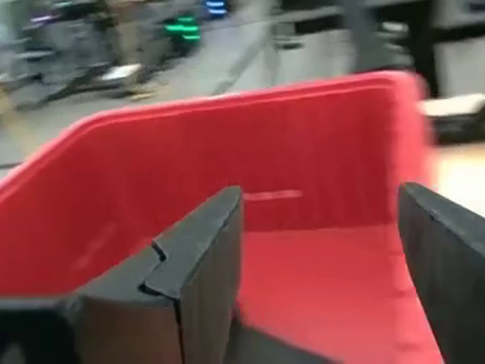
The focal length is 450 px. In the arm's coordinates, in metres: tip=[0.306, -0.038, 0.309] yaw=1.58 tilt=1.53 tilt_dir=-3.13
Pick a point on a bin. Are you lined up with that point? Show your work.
Bin: at (317, 144)
Spot straight below the gripper: below the image
Gap right in the image: about 0.004 m
Gap up in the image: about 0.400 m
Image right, in the arm's axes = (cos(yaw), sin(yaw)) = (cos(1.58), sin(1.58)) = (-0.009, 1.000)
Image up, in the arm's axes = (-sin(yaw), cos(yaw)) = (-1.000, -0.009)
Move = gap right * image right + gap up * image up = 0.004 * (-0.009, 1.000) + 0.400 * (-1.000, -0.009) = (-0.400, 0.000) m
Target = tip + move = (0.306, -0.038) + (-0.400, 0.000) = (-0.094, -0.038) m
Length of the move = sqrt((-0.400)^2 + 0.000^2) = 0.400 m
Lined up (within 0.02 m)? 0.400 >= 0.02, so no
